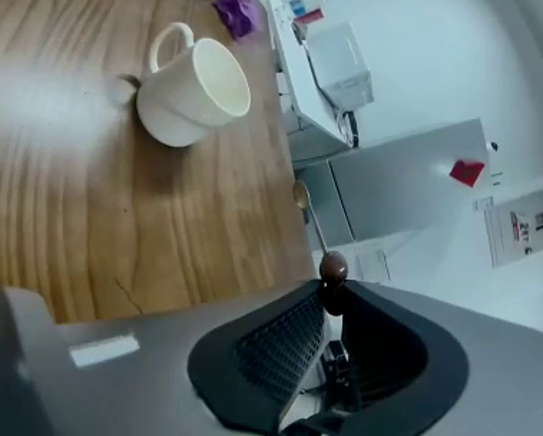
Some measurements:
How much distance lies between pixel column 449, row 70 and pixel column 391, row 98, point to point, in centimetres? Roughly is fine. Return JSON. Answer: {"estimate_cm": 51}
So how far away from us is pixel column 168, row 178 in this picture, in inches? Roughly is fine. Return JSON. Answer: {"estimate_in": 9}
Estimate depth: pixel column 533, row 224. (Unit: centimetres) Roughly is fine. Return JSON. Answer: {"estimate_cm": 80}
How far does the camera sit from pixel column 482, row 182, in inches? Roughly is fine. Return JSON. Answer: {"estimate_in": 29}
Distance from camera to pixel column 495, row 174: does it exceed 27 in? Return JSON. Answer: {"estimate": true}
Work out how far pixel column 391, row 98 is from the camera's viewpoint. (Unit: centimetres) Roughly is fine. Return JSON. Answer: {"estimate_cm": 123}
